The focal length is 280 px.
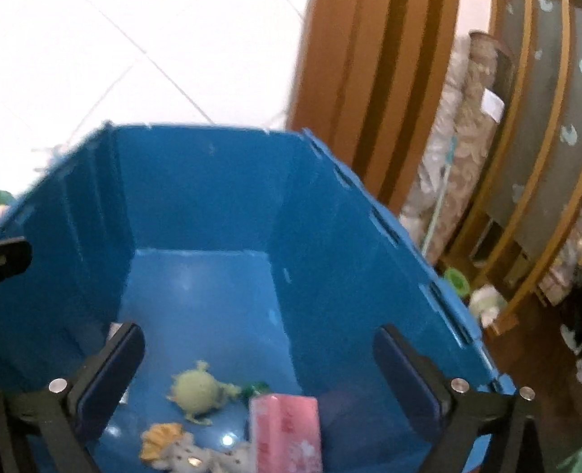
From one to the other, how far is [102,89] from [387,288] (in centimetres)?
85.4

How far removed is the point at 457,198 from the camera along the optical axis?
103.5 centimetres

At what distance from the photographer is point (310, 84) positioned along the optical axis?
694 mm

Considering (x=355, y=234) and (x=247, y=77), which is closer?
(x=355, y=234)

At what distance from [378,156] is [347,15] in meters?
0.456

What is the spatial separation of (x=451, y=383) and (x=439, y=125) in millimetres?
1068

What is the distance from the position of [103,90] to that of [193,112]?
29.4 cm

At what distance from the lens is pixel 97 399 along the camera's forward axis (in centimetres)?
5.7

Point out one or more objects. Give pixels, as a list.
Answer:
- pink plastic-wrapped tissue pack (285,437)
- round green plush toy (199,392)
- deep blue plastic crate (197,189)

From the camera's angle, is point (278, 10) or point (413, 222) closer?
point (278, 10)

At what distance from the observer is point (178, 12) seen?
54.0 cm

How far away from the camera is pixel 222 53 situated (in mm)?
642

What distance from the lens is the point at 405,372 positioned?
81 mm

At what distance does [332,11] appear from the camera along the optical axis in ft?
1.864

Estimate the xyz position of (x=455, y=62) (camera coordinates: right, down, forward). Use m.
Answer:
(0.648, -0.653, 0.769)

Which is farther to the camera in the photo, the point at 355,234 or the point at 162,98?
the point at 162,98

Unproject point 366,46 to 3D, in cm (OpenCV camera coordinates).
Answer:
(22.9, -53.3, 63.3)

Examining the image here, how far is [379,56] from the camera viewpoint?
66.8 centimetres
